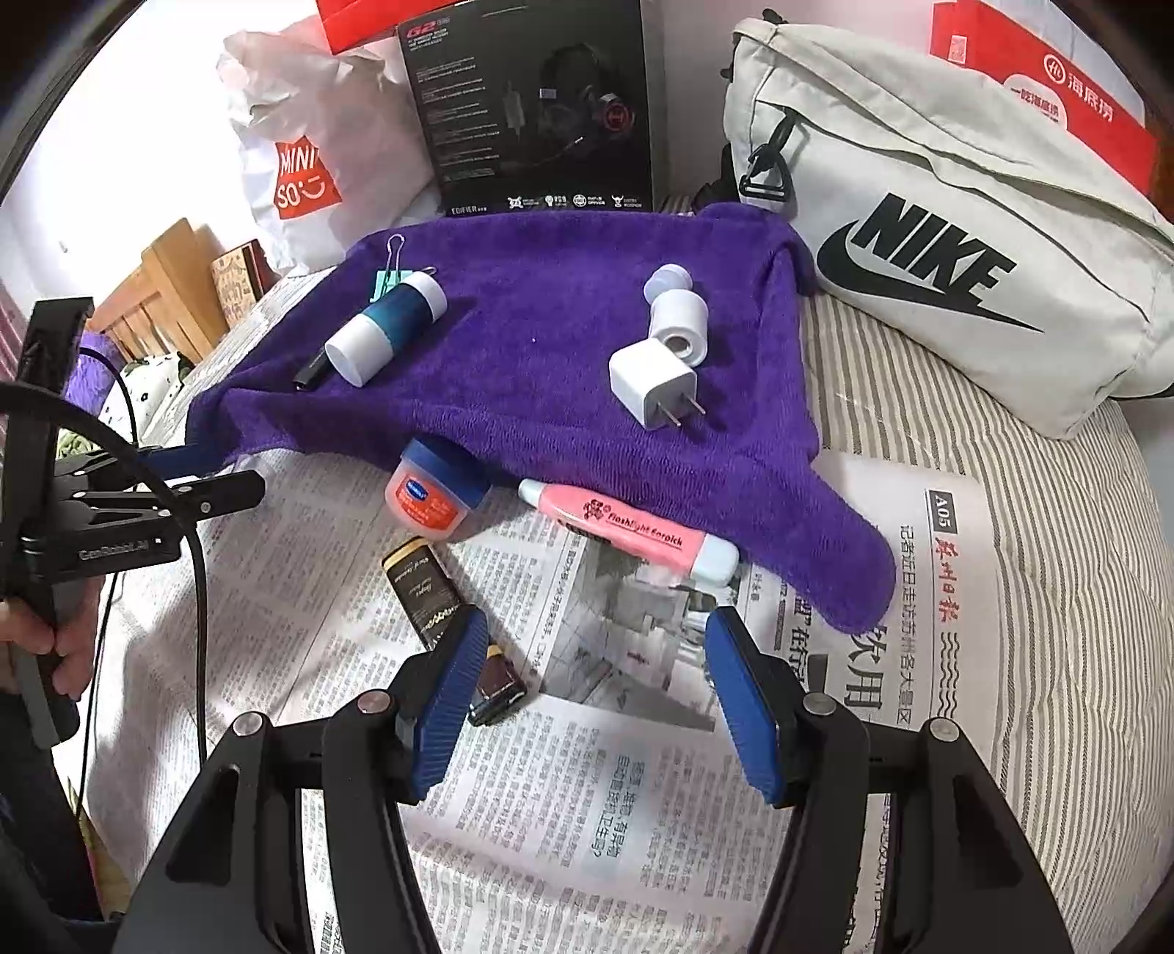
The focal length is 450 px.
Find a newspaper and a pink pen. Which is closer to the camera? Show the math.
Newspaper: at (601, 820), depth ~ 11.4 cm
Pink pen: at (706, 558), depth ~ 15.3 cm
Comparison: 11.4 < 15.3
Answer: newspaper
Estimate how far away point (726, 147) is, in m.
0.32
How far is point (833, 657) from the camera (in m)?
0.14
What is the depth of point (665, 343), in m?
0.20
